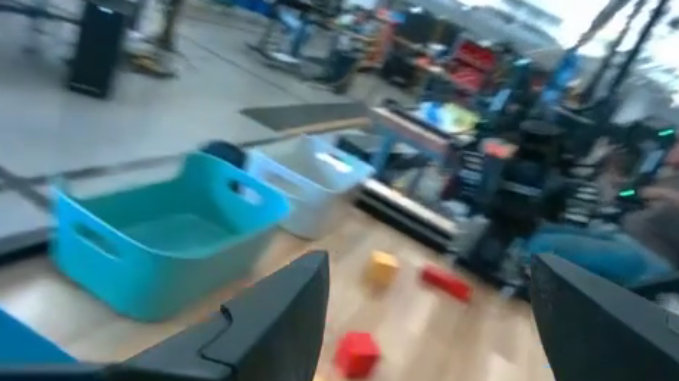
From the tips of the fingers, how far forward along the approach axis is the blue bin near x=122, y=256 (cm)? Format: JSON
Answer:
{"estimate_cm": 21.2}
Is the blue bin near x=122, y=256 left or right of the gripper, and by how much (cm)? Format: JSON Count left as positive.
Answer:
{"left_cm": 21.5}
